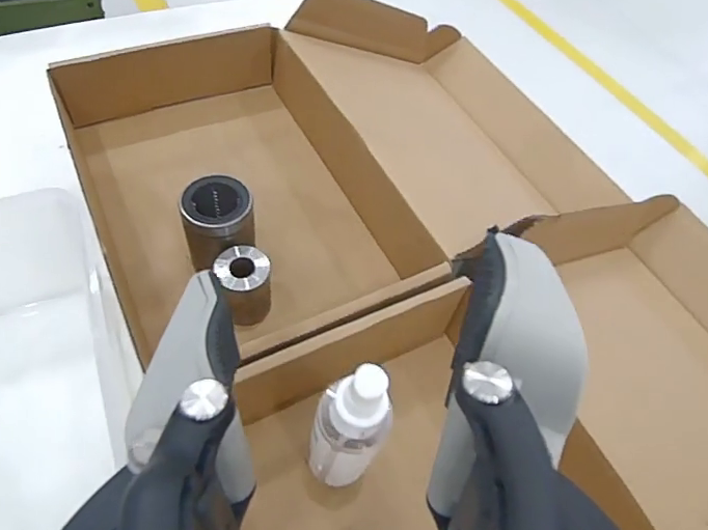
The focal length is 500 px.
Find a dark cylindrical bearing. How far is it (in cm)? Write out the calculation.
Location: (214, 203)
Opposite edges: (184, 227), (252, 212)
Span in the image = sqrt((252 - 184)^2 + (227 - 212)^2) = 70 px
Actual span ≈ 4.6 cm
Distance = focal length * actual span / span in the image = 500 * 4.6 / 70 = 32.9 cm
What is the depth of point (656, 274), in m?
0.431
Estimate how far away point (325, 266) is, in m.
0.410
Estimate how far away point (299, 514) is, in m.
0.305
